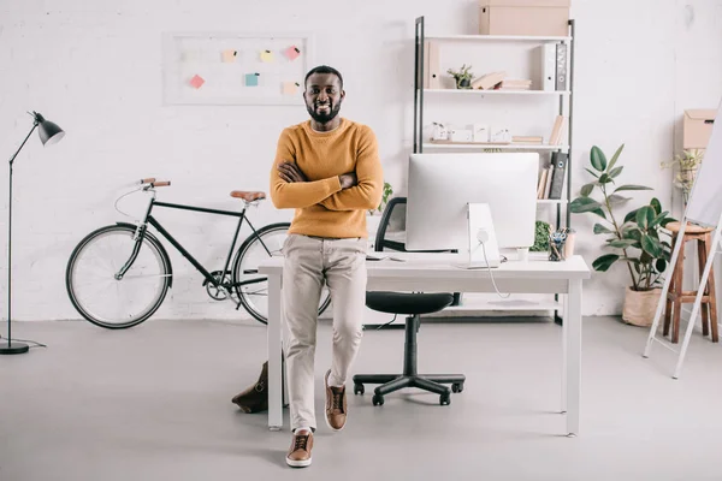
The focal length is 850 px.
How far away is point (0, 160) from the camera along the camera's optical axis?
209 inches

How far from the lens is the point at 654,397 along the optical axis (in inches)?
145

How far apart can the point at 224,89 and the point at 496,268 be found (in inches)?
109

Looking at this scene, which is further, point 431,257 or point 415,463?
point 431,257

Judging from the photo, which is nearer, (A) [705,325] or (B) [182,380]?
(B) [182,380]

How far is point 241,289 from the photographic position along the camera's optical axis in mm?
5324

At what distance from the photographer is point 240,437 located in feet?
10.4

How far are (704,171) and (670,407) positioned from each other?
52.1 inches

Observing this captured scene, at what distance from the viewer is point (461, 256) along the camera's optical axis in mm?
3512

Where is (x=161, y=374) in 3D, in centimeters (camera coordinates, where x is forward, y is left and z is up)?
(408, 96, -65)

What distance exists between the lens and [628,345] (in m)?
4.72

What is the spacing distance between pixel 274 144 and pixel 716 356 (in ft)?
9.39

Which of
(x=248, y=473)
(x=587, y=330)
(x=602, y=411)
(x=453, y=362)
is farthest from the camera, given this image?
(x=587, y=330)

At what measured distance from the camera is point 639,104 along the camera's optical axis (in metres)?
5.49

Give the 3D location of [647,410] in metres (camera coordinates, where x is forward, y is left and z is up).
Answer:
(3.49, -1.18, -0.70)

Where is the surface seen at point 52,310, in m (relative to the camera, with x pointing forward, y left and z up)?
(5.40, 1.97, -0.45)

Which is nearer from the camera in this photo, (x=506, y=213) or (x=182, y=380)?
(x=506, y=213)

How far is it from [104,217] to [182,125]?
764mm

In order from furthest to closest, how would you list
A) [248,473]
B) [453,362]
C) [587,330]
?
[587,330] > [453,362] > [248,473]

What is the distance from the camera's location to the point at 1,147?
209 inches

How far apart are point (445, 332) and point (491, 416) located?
5.46 feet

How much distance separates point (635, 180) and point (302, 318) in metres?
3.32

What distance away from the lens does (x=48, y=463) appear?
114 inches
